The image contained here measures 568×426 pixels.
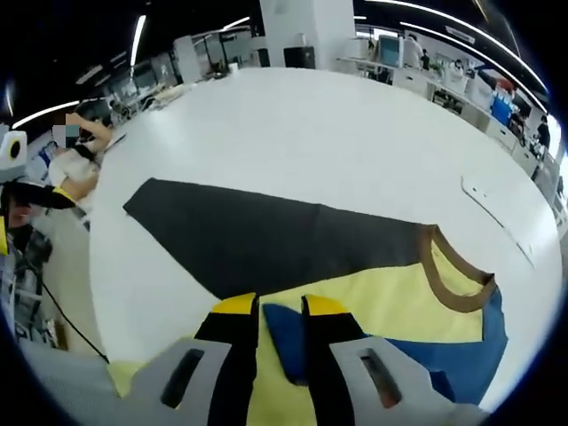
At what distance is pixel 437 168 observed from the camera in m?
0.241

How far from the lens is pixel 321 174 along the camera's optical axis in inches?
9.93

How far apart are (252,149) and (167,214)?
0.178m

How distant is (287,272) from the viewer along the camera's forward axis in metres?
0.172

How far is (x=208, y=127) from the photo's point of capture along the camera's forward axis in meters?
0.415

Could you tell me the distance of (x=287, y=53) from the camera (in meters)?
1.801

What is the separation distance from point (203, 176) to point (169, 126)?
0.404 meters

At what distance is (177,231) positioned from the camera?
0.720ft

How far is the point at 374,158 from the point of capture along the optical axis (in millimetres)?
265

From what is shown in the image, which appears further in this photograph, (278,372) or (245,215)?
(245,215)

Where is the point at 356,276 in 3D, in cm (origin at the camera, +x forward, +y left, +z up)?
(15.7, -7.0, -5.8)

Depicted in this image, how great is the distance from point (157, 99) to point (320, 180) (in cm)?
115.2

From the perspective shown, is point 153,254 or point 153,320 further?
point 153,254

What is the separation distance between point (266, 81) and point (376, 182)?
0.743m

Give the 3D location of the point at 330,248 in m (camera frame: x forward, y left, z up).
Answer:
(0.181, -0.050, -0.035)

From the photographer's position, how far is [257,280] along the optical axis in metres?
0.171

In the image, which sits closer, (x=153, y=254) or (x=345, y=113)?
(x=153, y=254)

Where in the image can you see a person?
[71,151]

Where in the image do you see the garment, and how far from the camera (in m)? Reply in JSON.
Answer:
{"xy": [391, 297], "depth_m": 0.137}

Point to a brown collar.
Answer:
(448, 274)

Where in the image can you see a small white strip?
[497,213]
